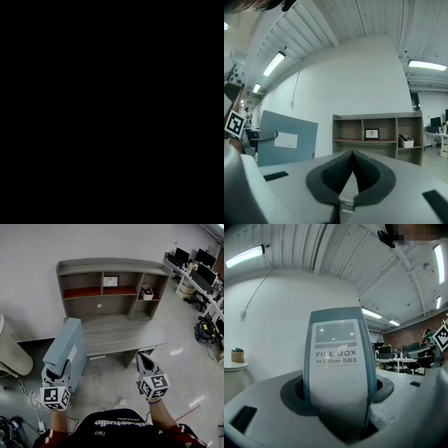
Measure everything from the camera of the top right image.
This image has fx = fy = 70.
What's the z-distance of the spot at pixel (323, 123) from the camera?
about 0.998 m
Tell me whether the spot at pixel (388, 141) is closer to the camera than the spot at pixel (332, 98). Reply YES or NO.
YES
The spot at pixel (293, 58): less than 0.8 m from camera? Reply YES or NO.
NO
